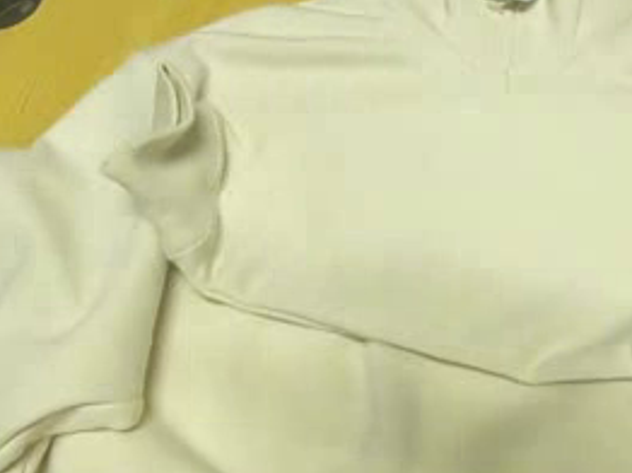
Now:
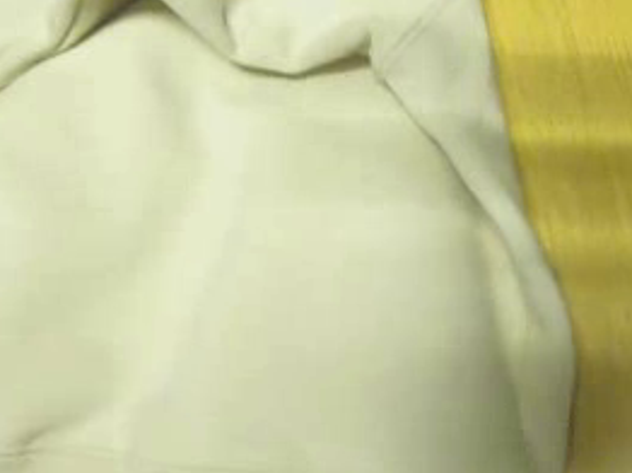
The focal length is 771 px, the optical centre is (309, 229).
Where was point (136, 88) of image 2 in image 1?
out of view
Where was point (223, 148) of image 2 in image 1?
out of view
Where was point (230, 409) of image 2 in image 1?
out of view
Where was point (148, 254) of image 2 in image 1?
out of view
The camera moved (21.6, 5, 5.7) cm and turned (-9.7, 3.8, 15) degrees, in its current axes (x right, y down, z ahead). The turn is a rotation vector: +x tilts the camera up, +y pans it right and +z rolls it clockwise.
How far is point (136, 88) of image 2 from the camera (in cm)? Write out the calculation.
Same point in image 1: out of view, so can't triangulate
Depth by eye ≈ 25.1 cm
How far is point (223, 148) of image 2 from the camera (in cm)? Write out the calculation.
Same point in image 1: out of view, so can't triangulate
Depth by eye ≈ 24.2 cm
